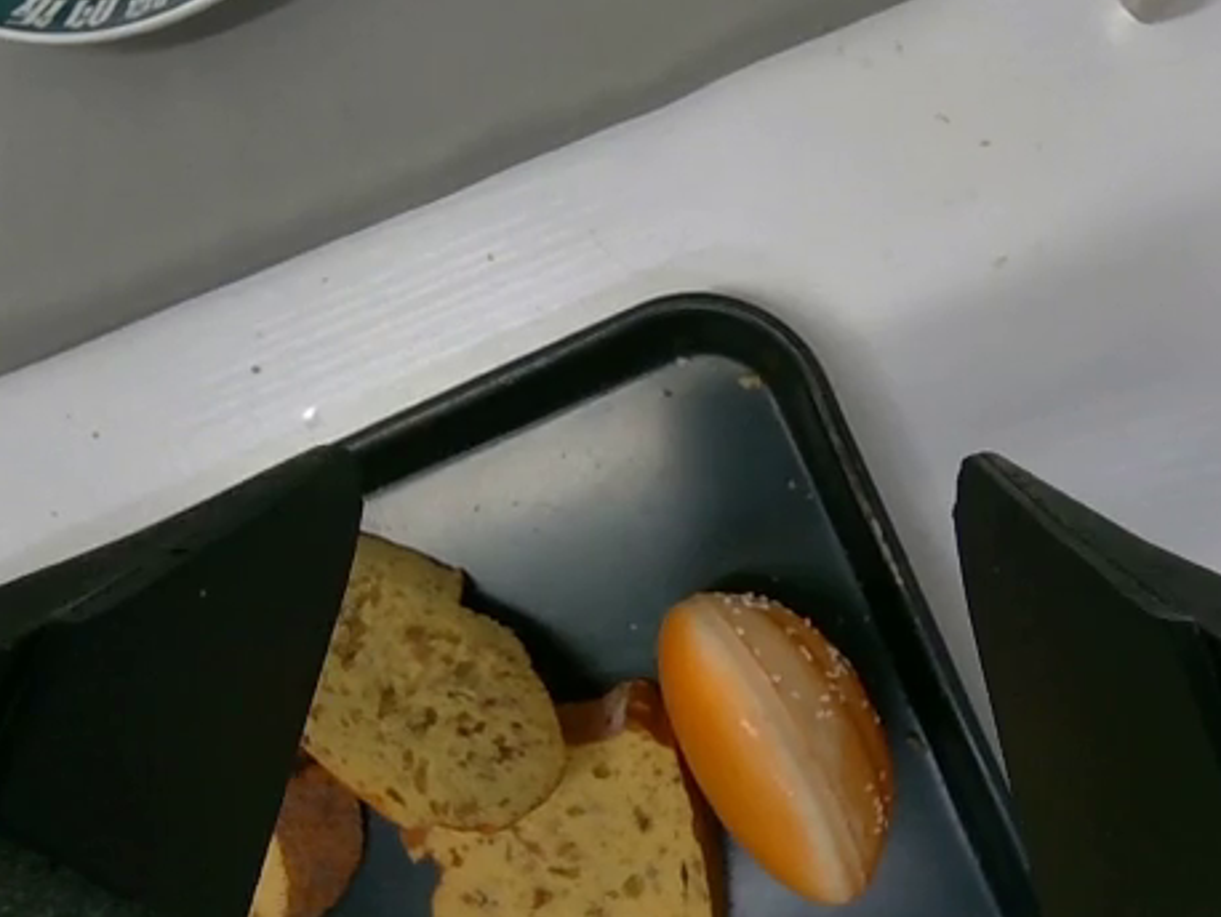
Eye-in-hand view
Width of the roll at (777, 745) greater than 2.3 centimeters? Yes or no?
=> yes
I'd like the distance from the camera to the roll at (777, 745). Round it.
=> 25 centimeters
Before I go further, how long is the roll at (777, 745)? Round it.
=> 8 centimeters
